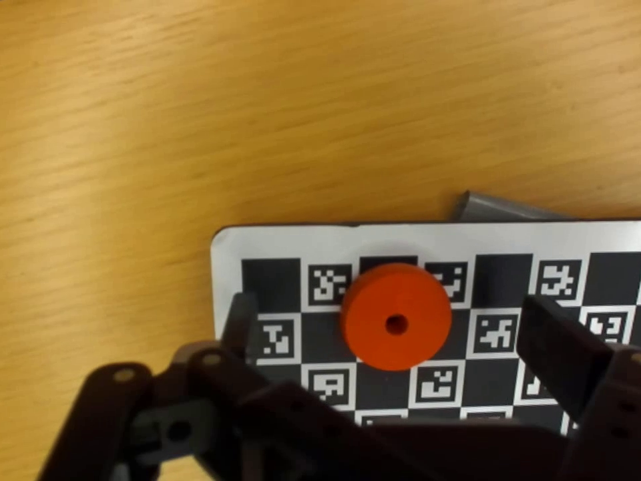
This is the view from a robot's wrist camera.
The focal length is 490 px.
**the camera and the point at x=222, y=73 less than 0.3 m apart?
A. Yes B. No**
A

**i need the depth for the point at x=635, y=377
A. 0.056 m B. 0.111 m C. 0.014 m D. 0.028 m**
B

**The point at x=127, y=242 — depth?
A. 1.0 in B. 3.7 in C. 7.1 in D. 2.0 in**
C

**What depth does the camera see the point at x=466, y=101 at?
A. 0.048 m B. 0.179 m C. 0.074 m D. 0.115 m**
B

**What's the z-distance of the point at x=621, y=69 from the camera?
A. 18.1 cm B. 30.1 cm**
A

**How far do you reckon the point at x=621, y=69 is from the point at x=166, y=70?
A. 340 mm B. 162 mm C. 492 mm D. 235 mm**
B

